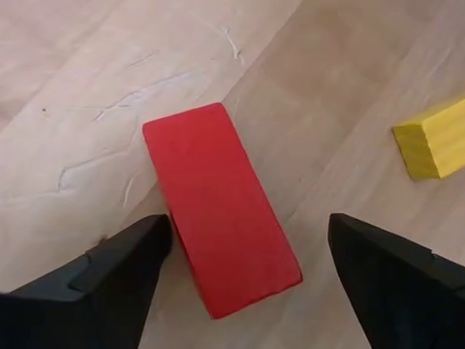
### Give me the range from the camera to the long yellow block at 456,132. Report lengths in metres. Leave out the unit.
0.107

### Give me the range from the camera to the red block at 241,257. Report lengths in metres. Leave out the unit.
0.080

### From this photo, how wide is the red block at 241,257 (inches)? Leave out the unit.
1.0

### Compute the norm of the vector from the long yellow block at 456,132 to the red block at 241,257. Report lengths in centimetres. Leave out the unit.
8.8

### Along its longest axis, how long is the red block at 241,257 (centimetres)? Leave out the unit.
5.4

